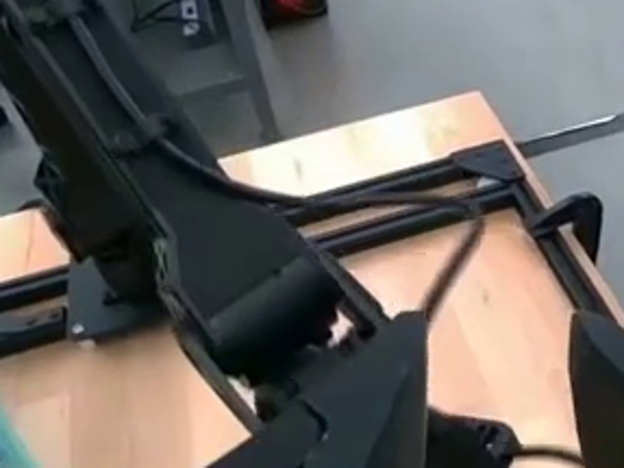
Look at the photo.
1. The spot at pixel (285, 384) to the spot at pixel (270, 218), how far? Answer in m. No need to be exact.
0.08
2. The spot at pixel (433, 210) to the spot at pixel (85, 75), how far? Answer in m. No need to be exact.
0.42
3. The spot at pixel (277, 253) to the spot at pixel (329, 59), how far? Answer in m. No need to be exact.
2.24
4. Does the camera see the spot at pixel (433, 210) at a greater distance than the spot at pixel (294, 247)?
Yep
